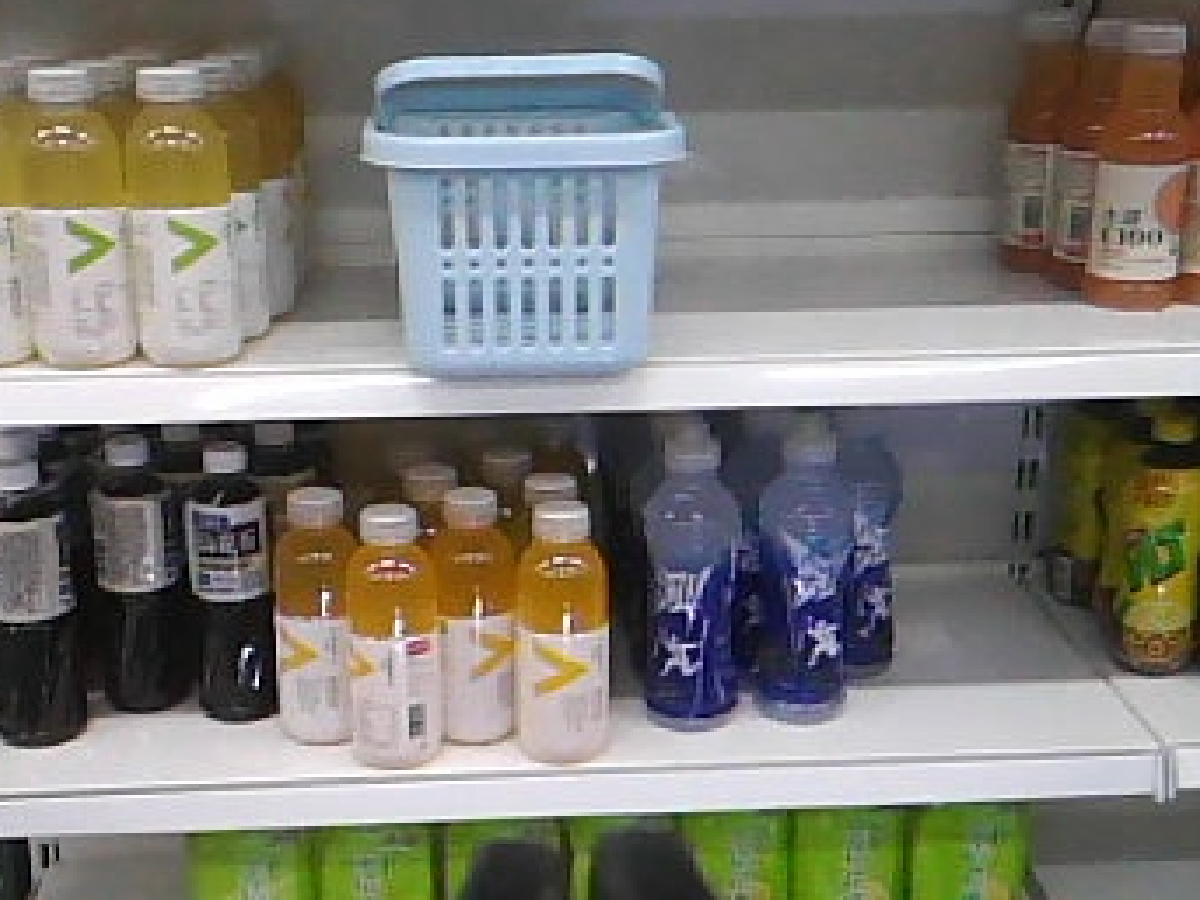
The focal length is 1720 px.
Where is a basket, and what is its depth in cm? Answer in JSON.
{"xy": [523, 162], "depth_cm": 102.8}
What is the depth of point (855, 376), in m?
1.030
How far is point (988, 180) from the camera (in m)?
1.464
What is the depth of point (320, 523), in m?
1.227
